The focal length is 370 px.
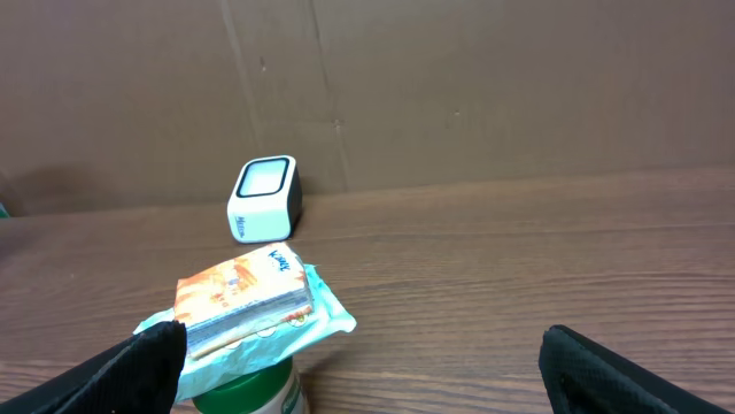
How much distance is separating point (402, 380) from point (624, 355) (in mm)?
168

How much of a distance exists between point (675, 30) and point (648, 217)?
23.7 cm

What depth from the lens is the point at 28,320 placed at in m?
0.46

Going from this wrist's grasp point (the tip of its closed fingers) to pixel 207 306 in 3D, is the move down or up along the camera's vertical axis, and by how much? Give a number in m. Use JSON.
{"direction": "down", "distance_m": 0.022}

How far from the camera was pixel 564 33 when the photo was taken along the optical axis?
18.86 inches

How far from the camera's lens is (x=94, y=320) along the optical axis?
0.43 metres

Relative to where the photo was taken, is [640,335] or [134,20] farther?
[134,20]

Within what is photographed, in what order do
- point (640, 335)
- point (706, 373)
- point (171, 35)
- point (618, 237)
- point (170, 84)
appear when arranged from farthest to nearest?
point (170, 84)
point (171, 35)
point (618, 237)
point (640, 335)
point (706, 373)

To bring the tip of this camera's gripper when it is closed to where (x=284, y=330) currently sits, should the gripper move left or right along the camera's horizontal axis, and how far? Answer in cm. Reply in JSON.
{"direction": "left", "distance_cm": 4.5}

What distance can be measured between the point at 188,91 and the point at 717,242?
0.73 meters

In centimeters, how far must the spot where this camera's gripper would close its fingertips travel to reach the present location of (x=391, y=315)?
27.6

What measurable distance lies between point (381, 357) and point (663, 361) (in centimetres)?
20.9

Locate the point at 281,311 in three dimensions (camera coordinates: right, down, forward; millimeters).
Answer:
(-47, 60, 213)

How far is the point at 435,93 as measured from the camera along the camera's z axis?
0.55 meters

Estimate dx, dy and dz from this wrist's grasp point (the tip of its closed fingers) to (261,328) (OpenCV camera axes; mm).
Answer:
(-58, 35, 116)

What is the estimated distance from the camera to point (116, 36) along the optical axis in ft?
1.98

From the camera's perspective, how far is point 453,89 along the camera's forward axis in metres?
0.54

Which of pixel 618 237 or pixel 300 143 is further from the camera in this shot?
pixel 300 143

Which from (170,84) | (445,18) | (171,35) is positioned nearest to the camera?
(445,18)

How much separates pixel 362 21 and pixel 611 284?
0.44 meters

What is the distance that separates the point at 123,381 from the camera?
0.238 ft

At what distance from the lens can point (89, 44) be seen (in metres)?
0.62

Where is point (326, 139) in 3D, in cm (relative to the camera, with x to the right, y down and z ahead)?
(-6.2, -10.8, 61.4)

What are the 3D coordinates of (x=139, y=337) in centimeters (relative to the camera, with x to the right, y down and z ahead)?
(-4.9, 2.9, 8.0)

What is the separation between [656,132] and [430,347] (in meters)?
0.45

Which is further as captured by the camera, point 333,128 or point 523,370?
point 333,128

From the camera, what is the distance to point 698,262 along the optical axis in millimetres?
350
